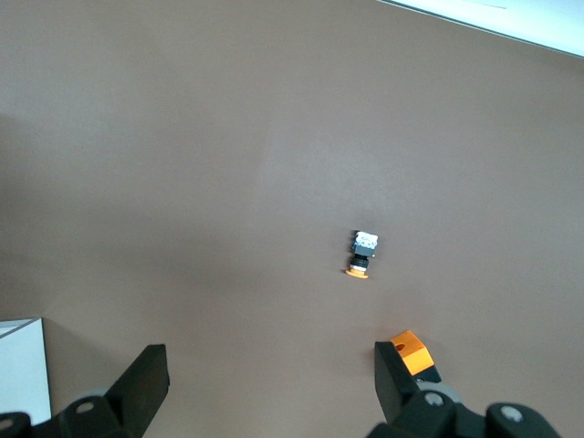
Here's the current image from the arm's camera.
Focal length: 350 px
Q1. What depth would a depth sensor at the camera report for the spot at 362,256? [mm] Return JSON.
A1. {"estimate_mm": 603}

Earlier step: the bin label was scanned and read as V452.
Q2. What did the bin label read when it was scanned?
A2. V452

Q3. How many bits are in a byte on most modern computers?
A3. Eight bits

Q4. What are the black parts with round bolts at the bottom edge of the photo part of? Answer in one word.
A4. Gripper

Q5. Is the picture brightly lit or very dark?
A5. Fairly bright

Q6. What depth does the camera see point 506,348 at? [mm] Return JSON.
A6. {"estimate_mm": 644}

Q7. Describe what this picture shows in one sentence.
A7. A small white, dark and orange-yellow object lies on a plain grey-brown surface, with black gripper parts and an orange piece at the bottom and pale objects at the left edge and top right corner.

